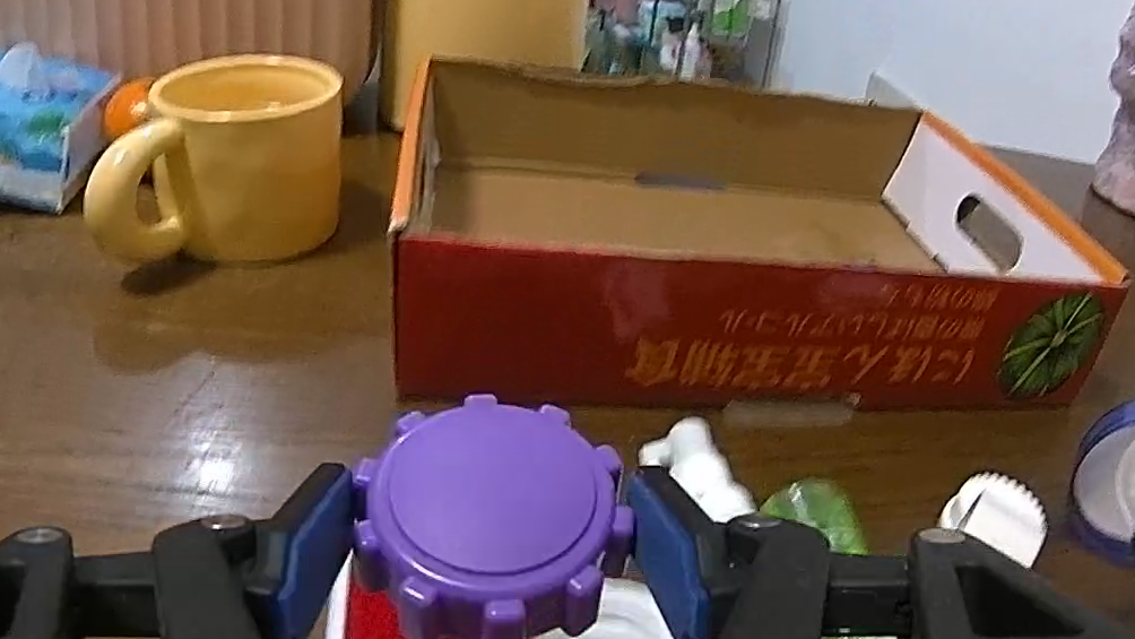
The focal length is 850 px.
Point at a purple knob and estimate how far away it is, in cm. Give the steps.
Location: (491, 528)
Edge pixels: (362, 504), (625, 553)
Size in pixels = sqrt((625 - 362)^2 + (553 - 504)^2) = 268 px
Physical size: about 4.5 cm
Depth = focal length * physical size / size in pixels = 850 * 4.5 / 268 = 14.3 cm
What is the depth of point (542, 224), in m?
0.457
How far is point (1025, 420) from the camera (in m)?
0.333
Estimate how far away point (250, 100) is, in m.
0.440
